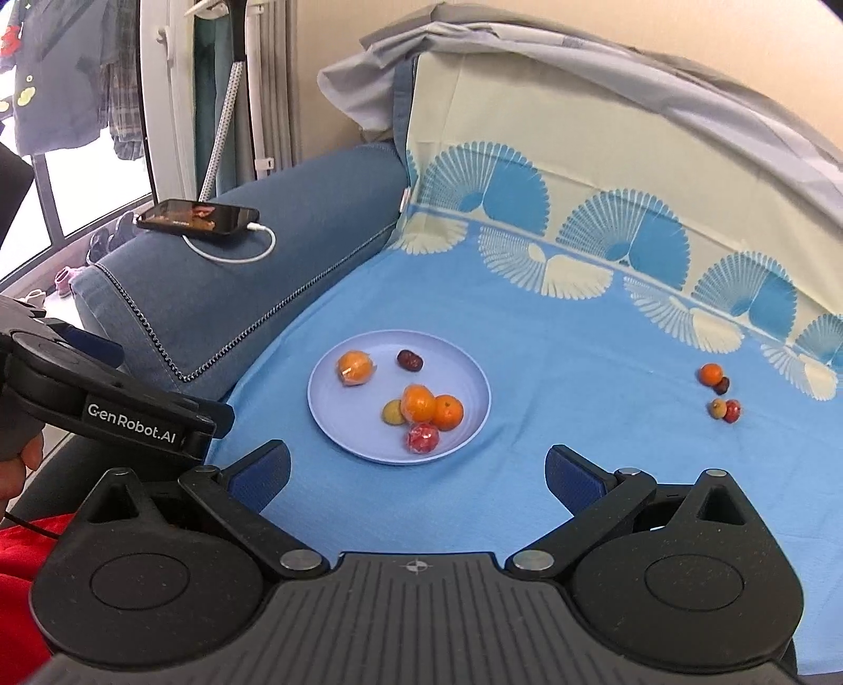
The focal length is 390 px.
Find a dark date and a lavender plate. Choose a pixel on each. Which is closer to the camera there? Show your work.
Dark date: at (410, 360), depth ≈ 47.1 cm
Lavender plate: at (337, 416), depth ≈ 41.5 cm
Compare the depths: 41.5 < 47.1
Closer: lavender plate
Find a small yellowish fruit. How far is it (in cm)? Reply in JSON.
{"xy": [392, 412], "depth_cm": 40.5}
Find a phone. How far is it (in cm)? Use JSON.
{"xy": [199, 216], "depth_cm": 41.3}
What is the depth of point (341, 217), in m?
0.59
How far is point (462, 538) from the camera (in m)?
0.32
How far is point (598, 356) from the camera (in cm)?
52.6
